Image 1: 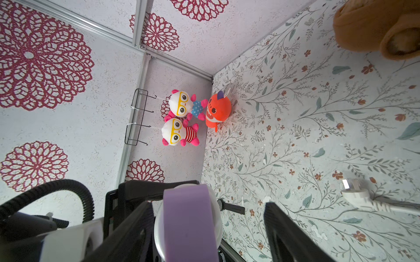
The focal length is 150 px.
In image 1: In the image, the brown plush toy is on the right.
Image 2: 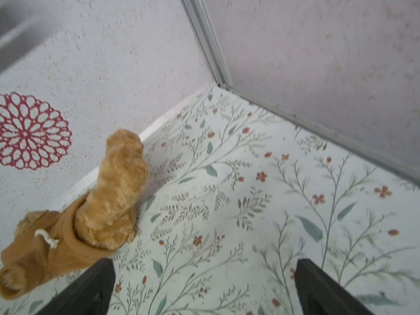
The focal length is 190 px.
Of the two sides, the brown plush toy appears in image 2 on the left.
